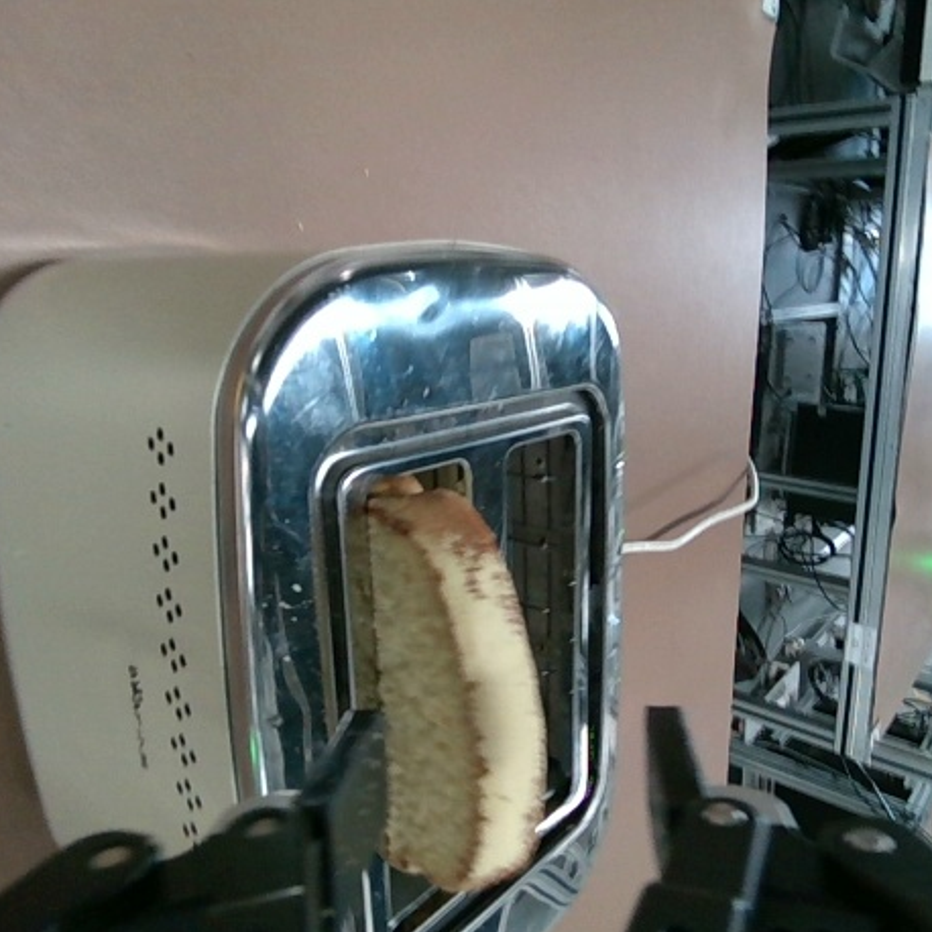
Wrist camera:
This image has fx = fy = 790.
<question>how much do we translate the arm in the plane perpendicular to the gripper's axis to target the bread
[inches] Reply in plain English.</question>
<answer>Needs 0.6 inches left and 0.3 inches up to point at the bread.</answer>
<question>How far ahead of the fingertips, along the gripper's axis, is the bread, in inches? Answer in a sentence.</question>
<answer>I'd say 0.5 inches.</answer>
